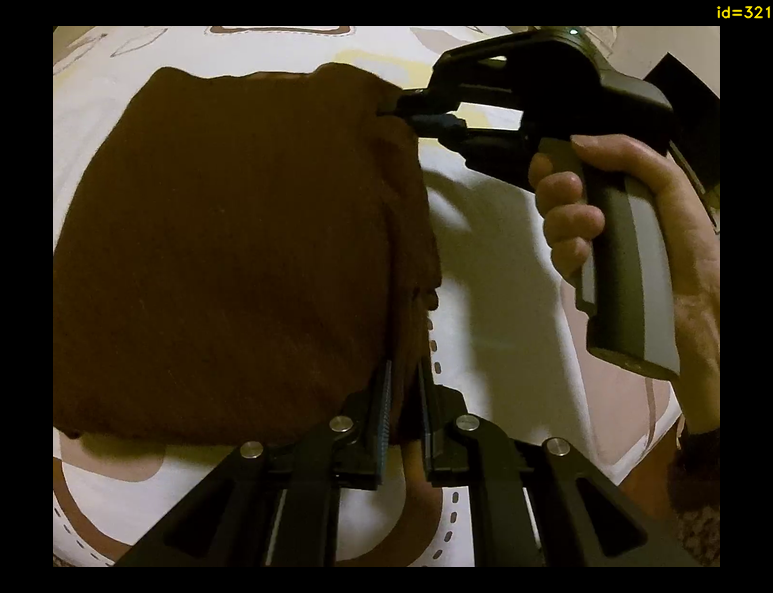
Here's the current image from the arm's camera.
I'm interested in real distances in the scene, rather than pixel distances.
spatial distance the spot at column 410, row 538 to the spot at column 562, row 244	15.3 centimetres
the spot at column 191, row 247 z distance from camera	11.3 centimetres
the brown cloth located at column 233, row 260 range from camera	11.9 centimetres
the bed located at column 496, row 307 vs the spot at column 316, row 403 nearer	the spot at column 316, row 403
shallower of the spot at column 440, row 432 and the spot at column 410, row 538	the spot at column 440, row 432
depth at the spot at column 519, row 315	17.6 centimetres
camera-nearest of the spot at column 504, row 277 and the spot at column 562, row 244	the spot at column 562, row 244
